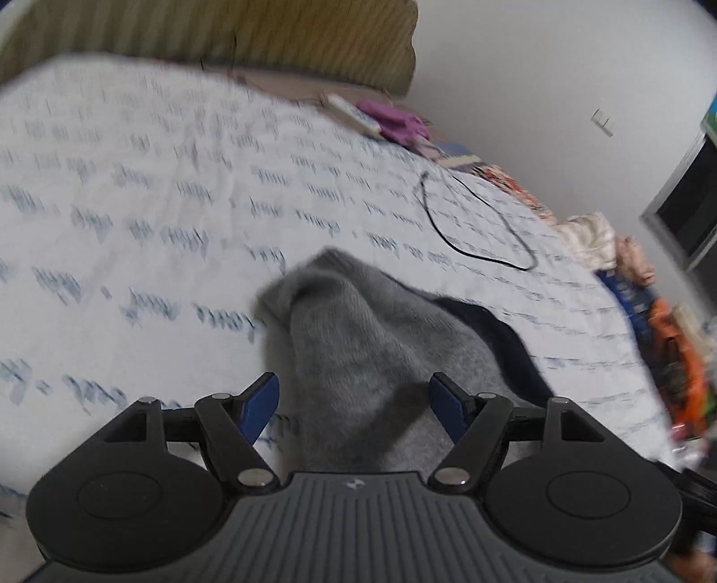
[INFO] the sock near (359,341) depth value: 7.2 in.
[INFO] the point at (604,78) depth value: 50.1 in.
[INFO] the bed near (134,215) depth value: 8.6 in.
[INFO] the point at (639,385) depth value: 18.9 in.
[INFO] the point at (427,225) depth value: 17.7 in.
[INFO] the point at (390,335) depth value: 7.4 in.
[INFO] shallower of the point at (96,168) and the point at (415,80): The point at (96,168).
